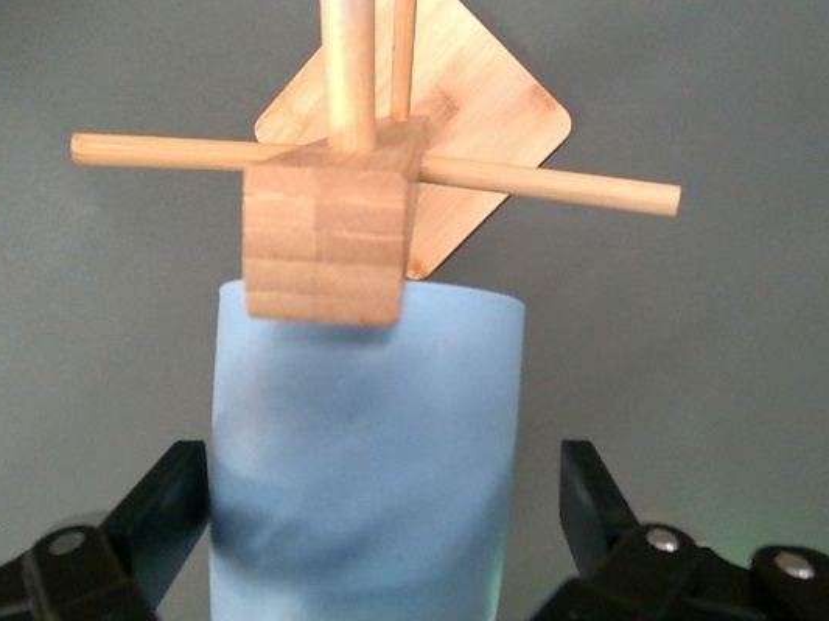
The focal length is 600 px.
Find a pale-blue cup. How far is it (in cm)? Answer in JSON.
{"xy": [364, 449], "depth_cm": 12.2}
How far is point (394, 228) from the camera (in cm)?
9.2
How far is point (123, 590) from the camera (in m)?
0.089
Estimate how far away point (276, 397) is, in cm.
12.3
